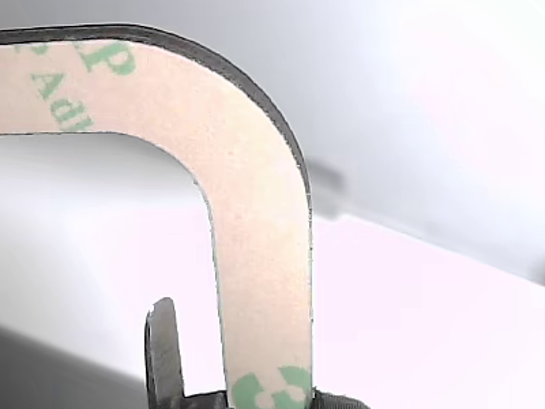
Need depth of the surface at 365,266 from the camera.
Somewhere near 0.283 meters.

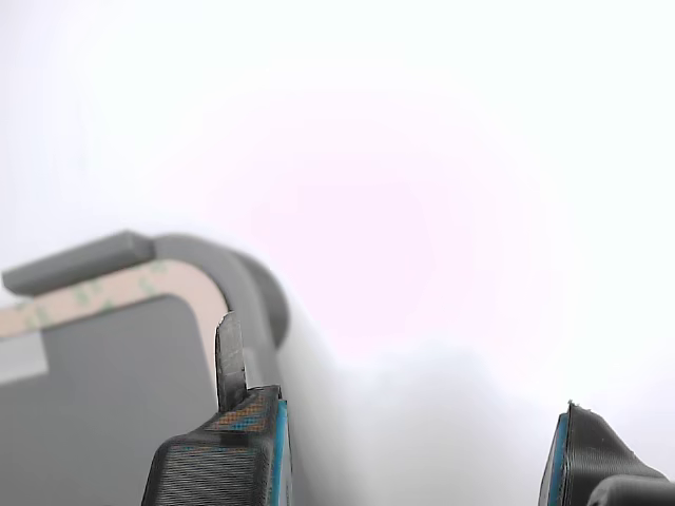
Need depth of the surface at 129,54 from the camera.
Somewhere near 0.301 meters.

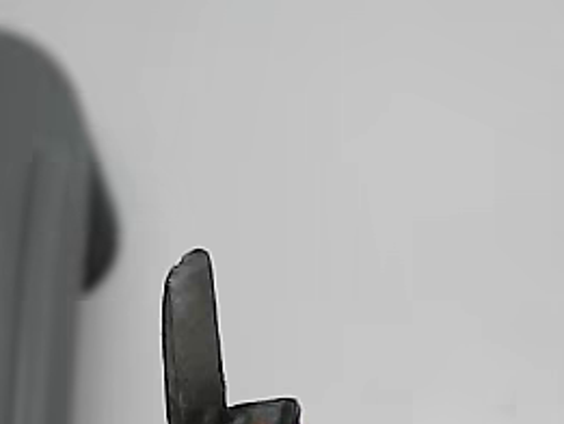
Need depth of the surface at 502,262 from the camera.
Somewhere near 0.376 meters.

